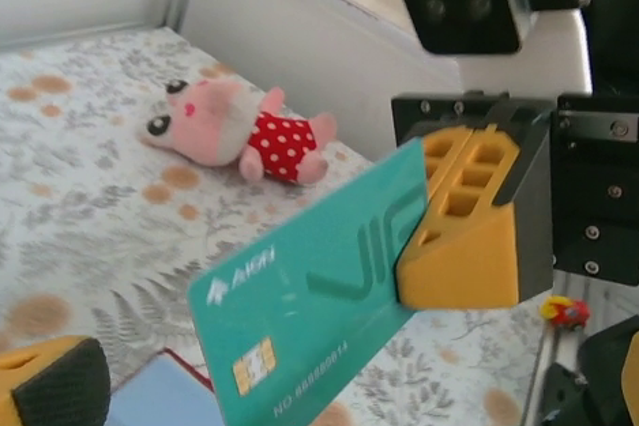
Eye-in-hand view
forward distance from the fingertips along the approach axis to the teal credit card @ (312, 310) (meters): 0.03
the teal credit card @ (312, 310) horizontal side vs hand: left
